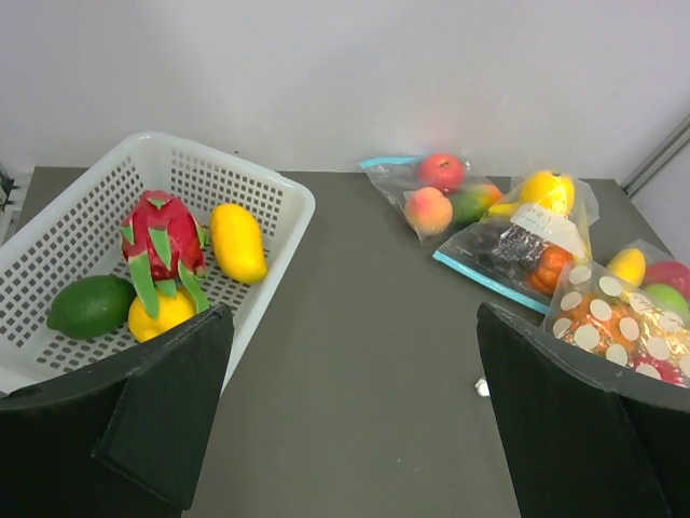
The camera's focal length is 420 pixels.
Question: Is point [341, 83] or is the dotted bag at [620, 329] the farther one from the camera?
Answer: Point [341, 83].

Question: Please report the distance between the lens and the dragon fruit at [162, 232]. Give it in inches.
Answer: 18.8 inches.

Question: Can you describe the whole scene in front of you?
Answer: A white perforated basket sits on the left of a dark grey table, with a dragon fruit, a green fruit and two yellow fruits inside. On the right are several clear plastic bags of colourful fruit, one of them printed with white dots. A plain pale wall is behind the table, and my two dark gripper fingers are in the foreground.

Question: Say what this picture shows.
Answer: It shows a dark table with a white basket of fruit on one side and bags of fruit on the other, seen from between two dark gripper fingers.

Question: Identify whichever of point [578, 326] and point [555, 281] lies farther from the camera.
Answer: Point [555, 281].

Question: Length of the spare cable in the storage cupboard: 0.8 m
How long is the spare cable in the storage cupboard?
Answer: The spare cable is 0.8 m long.

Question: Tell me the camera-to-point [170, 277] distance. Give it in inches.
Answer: 18.9 inches.

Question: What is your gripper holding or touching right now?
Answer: Nothing, it's empty.

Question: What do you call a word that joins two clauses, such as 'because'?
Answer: A word that joins two clauses is called a conjunction.

